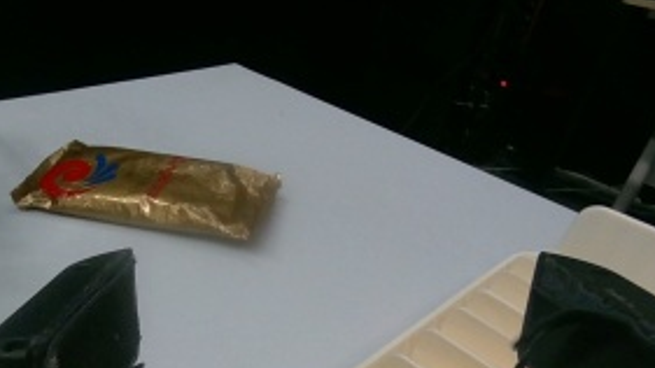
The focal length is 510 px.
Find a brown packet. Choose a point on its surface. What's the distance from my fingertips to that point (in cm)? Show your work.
Where the fingertips would meet: at (319, 287), depth ≈ 11.2 cm
Brown packet: at (110, 182), depth ≈ 39.2 cm
Ahead = object depth − fingertip depth = 39.2 − 11.2 = 28.0 cm
Right of the fingertips ≈ -13.9 cm
Down from the fingertips ≈ -6.5 cm
Total distance = √(ahead² + right² + down²) = √(28.0² + (-13.9)² + (-6.5)²) = 31.9 cm
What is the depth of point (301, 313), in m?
0.33
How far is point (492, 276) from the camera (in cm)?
29.2
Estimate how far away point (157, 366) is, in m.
0.28
